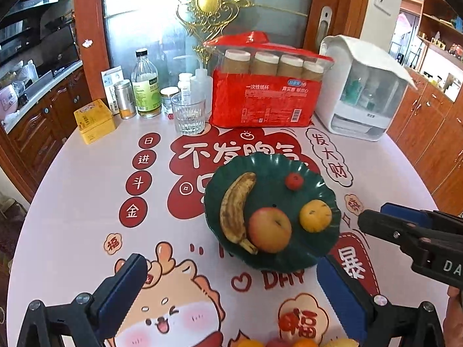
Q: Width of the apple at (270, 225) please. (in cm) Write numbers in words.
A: six centimetres
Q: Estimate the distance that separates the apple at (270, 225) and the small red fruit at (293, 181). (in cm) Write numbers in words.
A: thirteen centimetres
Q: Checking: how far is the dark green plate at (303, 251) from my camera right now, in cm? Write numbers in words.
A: twenty-nine centimetres
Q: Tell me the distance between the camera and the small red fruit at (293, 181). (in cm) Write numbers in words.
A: thirty-five centimetres
